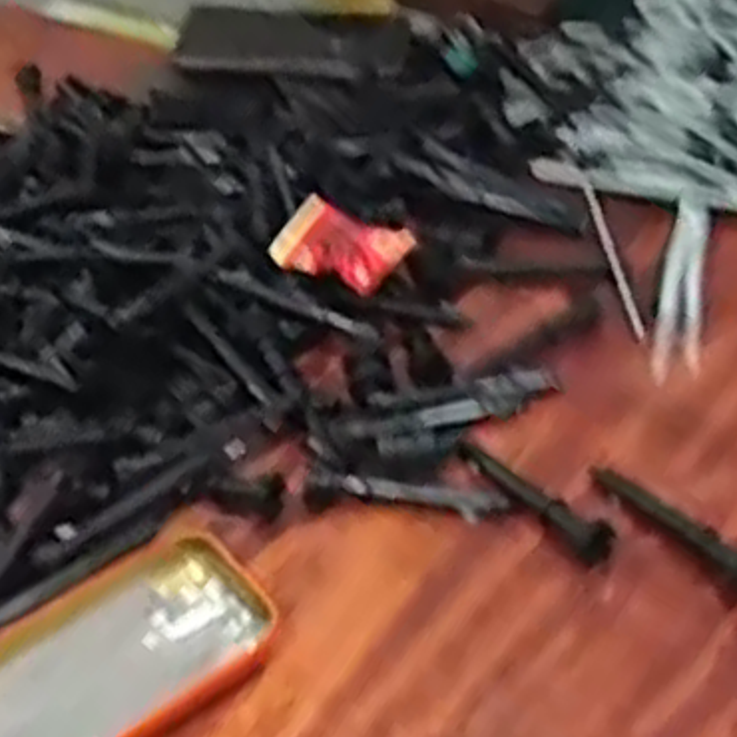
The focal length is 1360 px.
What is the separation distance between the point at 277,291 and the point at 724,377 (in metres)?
0.24

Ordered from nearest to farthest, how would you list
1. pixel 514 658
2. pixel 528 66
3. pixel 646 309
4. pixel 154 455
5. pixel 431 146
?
pixel 514 658 < pixel 154 455 < pixel 646 309 < pixel 431 146 < pixel 528 66

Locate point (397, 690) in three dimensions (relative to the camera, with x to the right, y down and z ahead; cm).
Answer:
(1.2, 13.0, 56.7)

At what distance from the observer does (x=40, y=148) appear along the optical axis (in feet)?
2.96

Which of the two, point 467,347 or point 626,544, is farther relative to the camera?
point 467,347

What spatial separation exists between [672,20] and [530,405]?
12.98 inches

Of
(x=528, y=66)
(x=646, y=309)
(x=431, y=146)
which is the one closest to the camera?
(x=646, y=309)

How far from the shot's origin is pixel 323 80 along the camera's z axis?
949 millimetres

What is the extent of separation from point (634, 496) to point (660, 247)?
19.1 centimetres

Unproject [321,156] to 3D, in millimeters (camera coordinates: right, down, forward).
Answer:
(-28, -129, 820)

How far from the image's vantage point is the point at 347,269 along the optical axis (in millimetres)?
755

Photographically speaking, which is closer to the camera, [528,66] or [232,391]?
[232,391]

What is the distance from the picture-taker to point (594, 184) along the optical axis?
0.81 meters

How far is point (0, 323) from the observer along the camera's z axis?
742 mm

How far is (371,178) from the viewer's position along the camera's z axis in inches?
32.17

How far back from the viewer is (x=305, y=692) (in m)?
0.57

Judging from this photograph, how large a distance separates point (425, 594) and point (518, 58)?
53.2cm

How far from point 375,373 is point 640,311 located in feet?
0.51

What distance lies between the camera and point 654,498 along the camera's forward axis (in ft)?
2.00

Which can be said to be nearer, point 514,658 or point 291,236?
point 514,658

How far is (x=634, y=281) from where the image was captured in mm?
744

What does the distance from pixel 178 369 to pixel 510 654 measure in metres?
0.24

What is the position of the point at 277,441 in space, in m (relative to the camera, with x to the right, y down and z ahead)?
(-0.044, 0.035, 0.668)
